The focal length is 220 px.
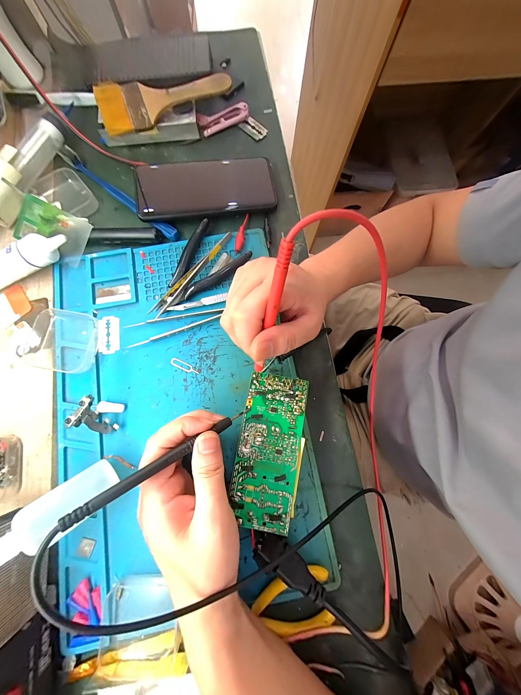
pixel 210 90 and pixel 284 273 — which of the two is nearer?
pixel 284 273

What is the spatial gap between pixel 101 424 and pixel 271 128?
0.42 m

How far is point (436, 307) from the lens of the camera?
0.62 metres

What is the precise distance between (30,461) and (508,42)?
43.05 inches

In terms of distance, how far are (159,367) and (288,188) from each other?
10.77 inches

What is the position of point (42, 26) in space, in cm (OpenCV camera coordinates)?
(-29.3, -43.2, 29.6)

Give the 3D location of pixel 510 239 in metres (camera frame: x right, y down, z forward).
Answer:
(0.256, -0.110, 0.225)

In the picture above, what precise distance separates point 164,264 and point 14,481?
0.27 metres

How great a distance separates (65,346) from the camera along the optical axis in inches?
9.34

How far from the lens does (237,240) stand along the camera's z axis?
0.27m

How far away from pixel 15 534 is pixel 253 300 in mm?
239

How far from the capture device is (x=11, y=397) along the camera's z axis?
0.23 meters

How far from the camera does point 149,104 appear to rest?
27.1 cm

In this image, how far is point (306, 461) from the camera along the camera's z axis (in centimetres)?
22.3

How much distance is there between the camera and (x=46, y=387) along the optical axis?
0.24m

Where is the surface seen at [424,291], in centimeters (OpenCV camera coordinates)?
(45.8, -15.6, 61.5)

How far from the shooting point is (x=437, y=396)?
0.28m

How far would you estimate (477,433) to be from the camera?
0.23m

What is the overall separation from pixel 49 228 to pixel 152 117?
183 mm

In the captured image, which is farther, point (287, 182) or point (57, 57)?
point (57, 57)

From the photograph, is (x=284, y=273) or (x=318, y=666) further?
(x=318, y=666)

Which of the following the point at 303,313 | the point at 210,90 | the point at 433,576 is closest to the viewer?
the point at 303,313

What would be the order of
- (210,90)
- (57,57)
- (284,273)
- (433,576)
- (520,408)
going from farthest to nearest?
(433,576) > (57,57) > (210,90) > (520,408) > (284,273)
